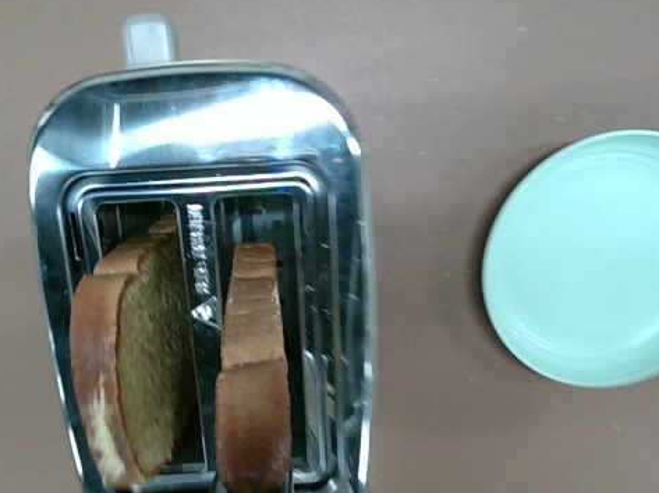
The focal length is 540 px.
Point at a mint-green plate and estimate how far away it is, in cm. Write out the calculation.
Pixel: (606, 275)
Edge pixels: (605, 134), (605, 386)
Apparent size = 386 - 134 = 252 px
Real size ~ 19.9 cm
Distance from the camera = focal length * real size / apparent size = 540 * 19.9 / 252 = 42.6 cm
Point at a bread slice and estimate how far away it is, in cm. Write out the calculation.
Pixel: (130, 323)
Edge pixels: (118, 247), (147, 479)
Apparent size = sqrt((147 - 118)**2 + (479 - 247)**2) = 234 px
Real size ~ 10.4 cm
Distance from the camera = focal length * real size / apparent size = 540 * 10.4 / 234 = 24.0 cm
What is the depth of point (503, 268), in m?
0.421
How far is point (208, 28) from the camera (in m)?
0.386
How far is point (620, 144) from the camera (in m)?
0.390
